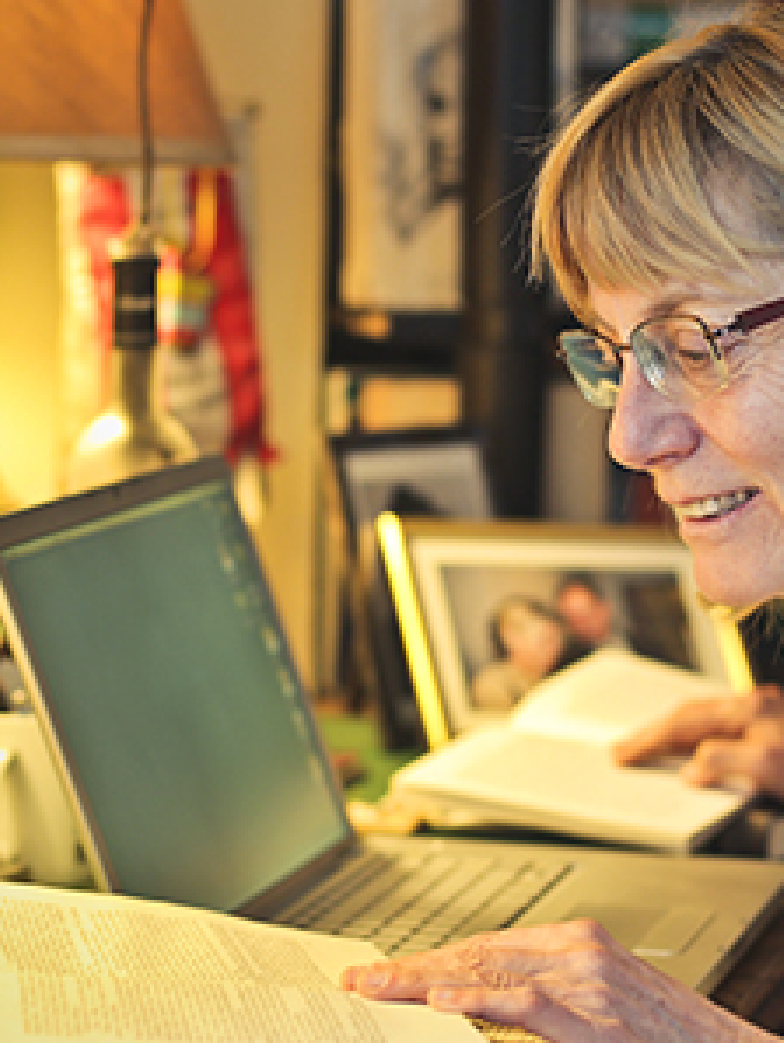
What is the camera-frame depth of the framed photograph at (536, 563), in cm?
175.8
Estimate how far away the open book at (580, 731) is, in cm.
150.6
